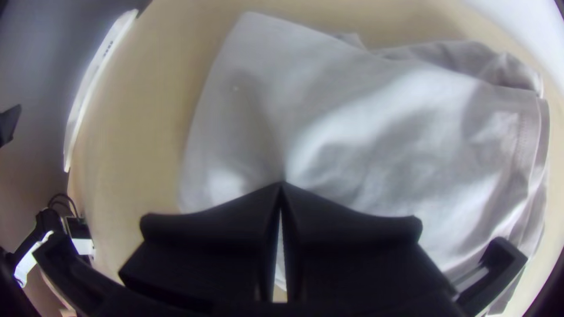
[INFO] farthest of the point at (164, 111) and the wrinkled cloth @ (376, 130): the point at (164, 111)
[INFO] viewer distance to the point at (442, 47): 13.9 cm
[INFO] distance between the point at (164, 111) and the wrinkled cloth @ (376, 130): 23.6 cm
[INFO] the point at (172, 13) depth value: 30.5 cm
[INFO] est. distance the point at (122, 169) to the point at (172, 13): 30.5 cm
[INFO] the point at (220, 23) z-depth: 23.6 cm
[INFO] the point at (389, 126) depth from viewpoint: 14.8 cm
[INFO] the point at (157, 203) to the point at (389, 126) straight line: 25.0 cm
